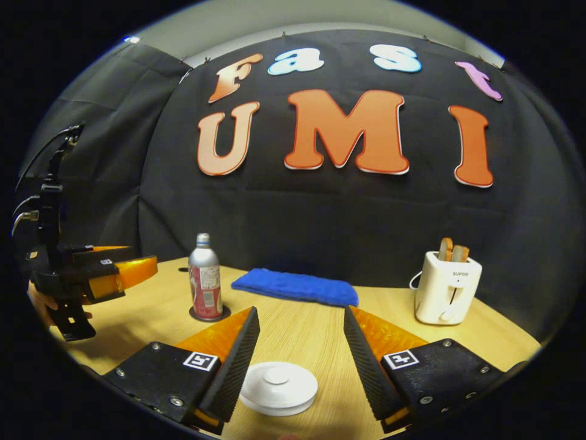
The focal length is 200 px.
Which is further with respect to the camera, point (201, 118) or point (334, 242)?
point (201, 118)

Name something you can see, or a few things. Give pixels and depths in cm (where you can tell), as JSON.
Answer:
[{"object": "coaster", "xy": [225, 313]}, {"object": "bottle", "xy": [205, 277], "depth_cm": 30.9}, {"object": "white teacup lid", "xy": [278, 386]}]

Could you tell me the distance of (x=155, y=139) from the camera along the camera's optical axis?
2.402 ft

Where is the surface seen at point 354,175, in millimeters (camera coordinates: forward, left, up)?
(492, -165, 135)

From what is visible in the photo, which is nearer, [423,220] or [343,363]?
[343,363]

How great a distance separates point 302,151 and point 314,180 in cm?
10.5

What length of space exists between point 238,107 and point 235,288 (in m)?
0.695

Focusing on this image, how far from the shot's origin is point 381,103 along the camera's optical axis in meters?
0.417

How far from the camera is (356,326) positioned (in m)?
0.104

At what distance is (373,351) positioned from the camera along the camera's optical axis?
0.239 feet

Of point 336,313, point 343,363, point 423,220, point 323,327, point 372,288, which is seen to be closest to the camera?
point 343,363

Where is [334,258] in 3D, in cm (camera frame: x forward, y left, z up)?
(54.9, -12.0, -12.8)

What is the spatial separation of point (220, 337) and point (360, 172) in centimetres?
50.5

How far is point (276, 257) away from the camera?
610mm

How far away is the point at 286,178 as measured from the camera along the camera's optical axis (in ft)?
1.840

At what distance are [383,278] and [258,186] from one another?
49.5 centimetres

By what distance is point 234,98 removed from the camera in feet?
1.960

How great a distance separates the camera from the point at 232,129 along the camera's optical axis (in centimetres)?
60.5
